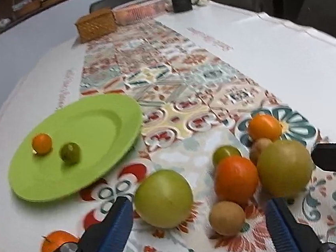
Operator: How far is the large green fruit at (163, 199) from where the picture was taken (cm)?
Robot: 18.1 cm
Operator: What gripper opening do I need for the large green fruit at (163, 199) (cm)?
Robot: 4.7 cm
